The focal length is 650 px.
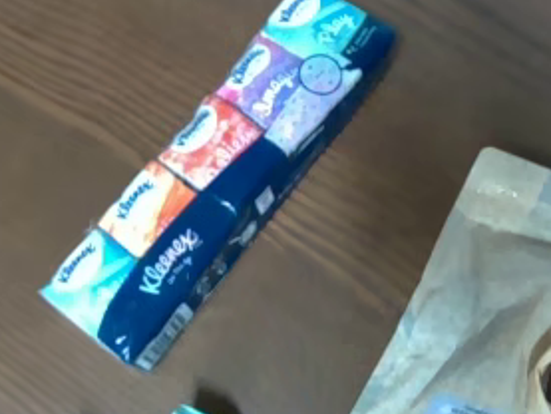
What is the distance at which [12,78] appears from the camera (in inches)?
19.10

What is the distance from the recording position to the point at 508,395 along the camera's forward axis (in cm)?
35.2

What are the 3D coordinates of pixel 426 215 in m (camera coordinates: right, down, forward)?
(0.100, 0.007, 0.441)

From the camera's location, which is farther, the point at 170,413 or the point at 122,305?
the point at 170,413

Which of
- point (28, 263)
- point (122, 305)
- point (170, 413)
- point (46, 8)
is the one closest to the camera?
point (122, 305)

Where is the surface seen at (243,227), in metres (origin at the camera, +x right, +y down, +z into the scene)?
(-0.021, 0.014, 0.406)

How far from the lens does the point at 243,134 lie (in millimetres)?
396

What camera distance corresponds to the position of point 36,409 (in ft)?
1.33

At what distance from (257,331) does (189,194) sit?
0.336 feet

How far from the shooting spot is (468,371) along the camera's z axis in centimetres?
37.1

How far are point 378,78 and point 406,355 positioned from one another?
0.19 metres

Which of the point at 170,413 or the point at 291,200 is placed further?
the point at 291,200

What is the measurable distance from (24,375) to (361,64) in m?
0.30

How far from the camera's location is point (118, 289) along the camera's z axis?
1.209 feet

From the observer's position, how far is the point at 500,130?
460 millimetres

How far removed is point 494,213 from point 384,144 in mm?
87

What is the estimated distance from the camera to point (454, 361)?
1.263ft

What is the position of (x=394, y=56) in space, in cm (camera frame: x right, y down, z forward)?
(8.4, -10.7, 48.1)

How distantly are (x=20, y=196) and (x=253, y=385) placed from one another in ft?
0.70

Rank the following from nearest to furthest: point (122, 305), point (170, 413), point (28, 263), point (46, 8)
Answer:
point (122, 305) < point (170, 413) < point (28, 263) < point (46, 8)

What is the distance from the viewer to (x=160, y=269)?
37.1cm

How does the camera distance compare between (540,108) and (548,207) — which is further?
(540,108)
